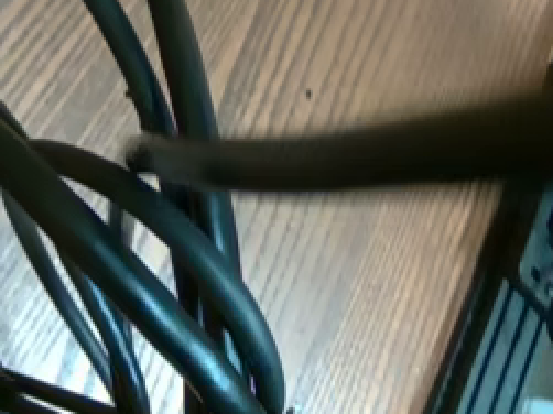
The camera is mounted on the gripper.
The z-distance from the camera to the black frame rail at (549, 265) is forty-one centimetres.
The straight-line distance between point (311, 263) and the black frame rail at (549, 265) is sixteen centimetres.
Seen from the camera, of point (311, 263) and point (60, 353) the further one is point (311, 263).
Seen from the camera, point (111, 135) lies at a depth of twenty-five centimetres.
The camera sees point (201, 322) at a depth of nine centimetres.
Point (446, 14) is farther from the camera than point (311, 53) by six centimetres.
